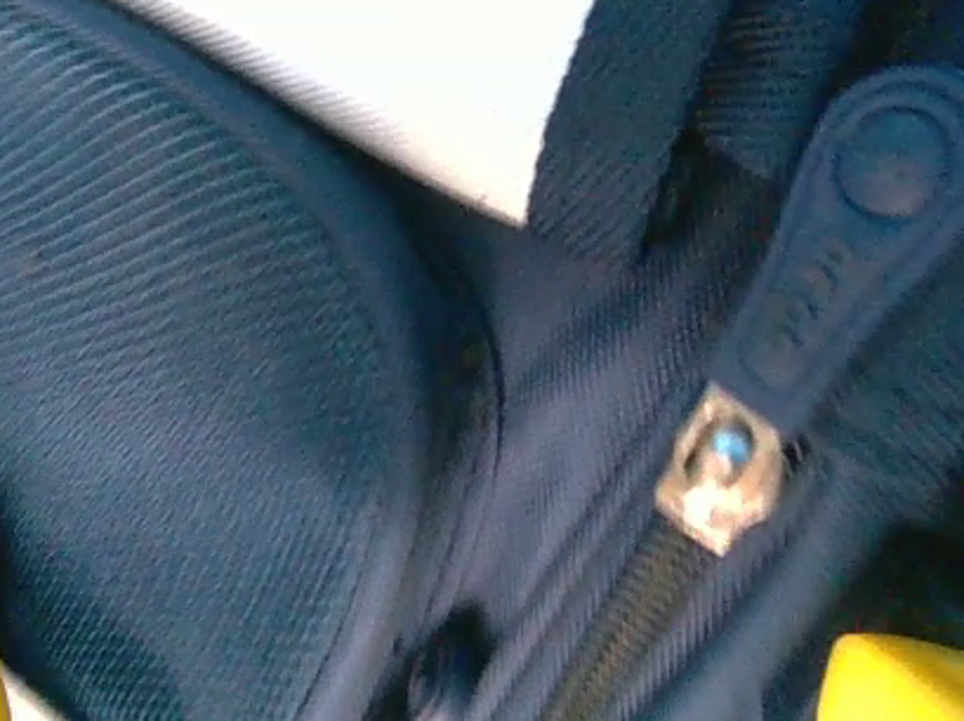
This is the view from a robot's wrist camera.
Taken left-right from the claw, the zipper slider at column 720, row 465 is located 3 cm to the right.
